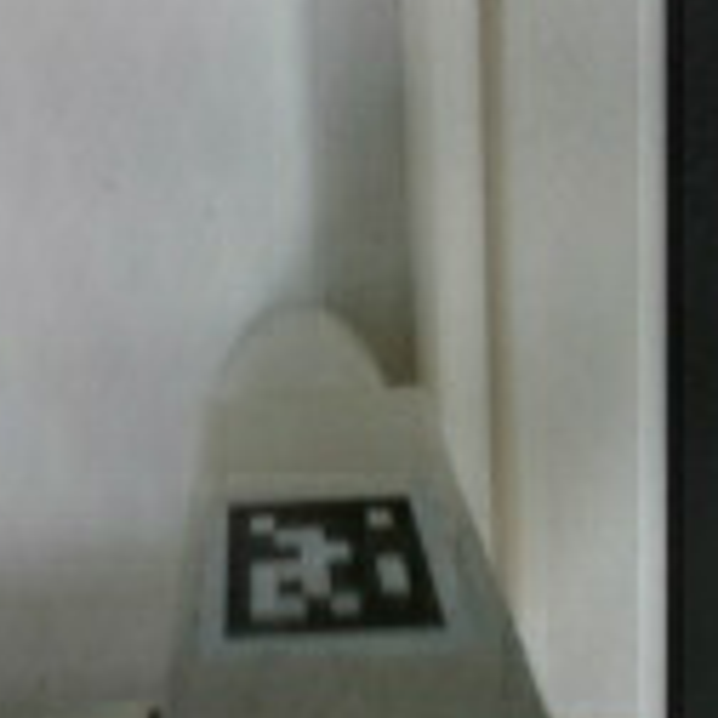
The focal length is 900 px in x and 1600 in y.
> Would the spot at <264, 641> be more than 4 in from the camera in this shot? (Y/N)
N
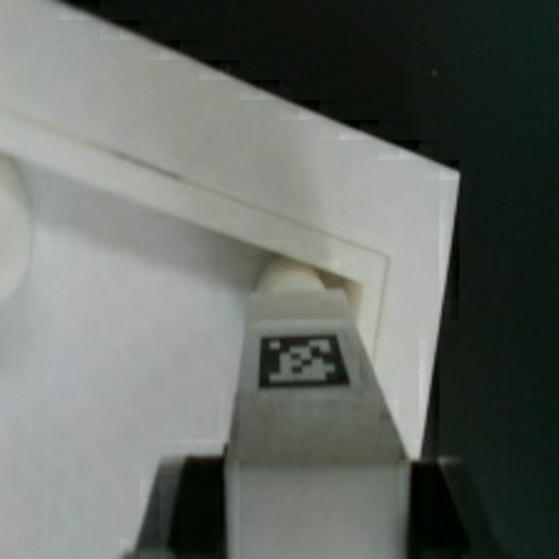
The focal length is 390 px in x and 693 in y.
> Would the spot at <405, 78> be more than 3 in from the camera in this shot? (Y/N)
Y
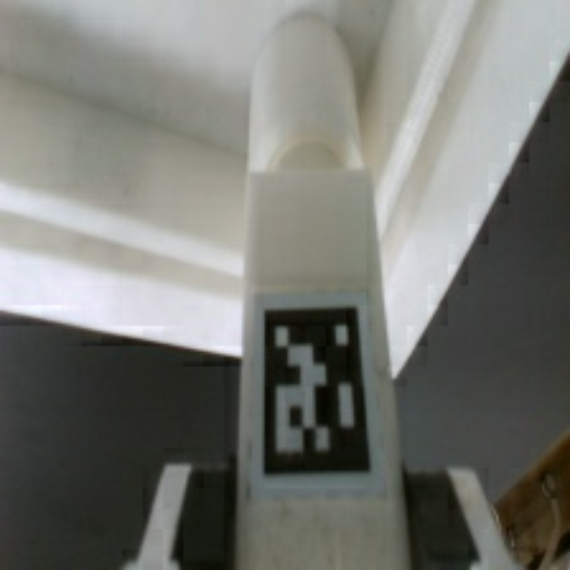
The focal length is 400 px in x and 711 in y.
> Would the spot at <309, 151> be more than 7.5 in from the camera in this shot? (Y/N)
N
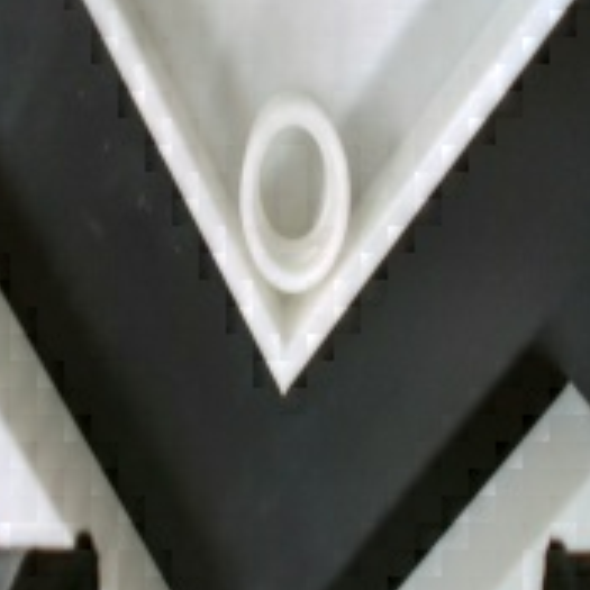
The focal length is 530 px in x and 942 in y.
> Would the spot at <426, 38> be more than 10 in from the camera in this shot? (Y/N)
N
